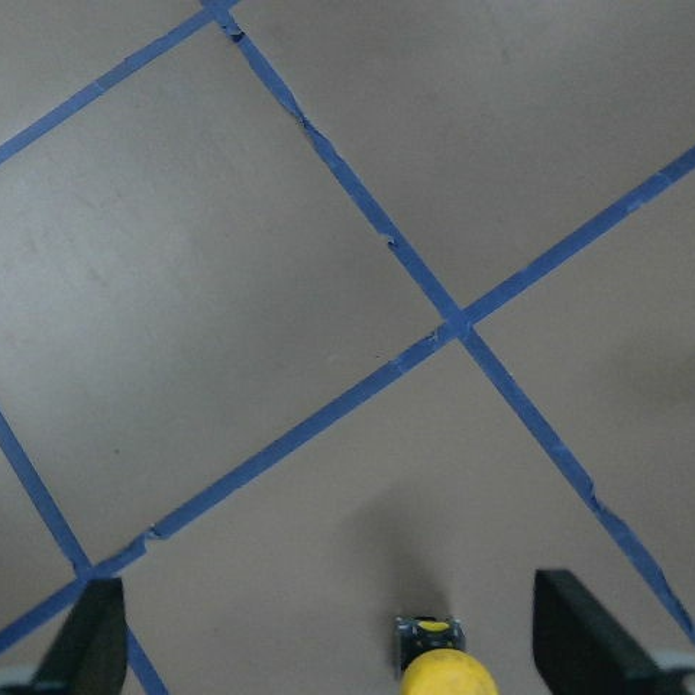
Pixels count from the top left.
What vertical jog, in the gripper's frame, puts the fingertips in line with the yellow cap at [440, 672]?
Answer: Down by 112 millimetres.
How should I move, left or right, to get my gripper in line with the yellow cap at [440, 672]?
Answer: Right.
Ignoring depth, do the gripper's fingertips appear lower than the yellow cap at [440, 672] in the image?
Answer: No.
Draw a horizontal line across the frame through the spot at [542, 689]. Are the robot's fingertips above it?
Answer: Yes.
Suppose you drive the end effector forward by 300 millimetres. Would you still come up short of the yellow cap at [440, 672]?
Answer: No.
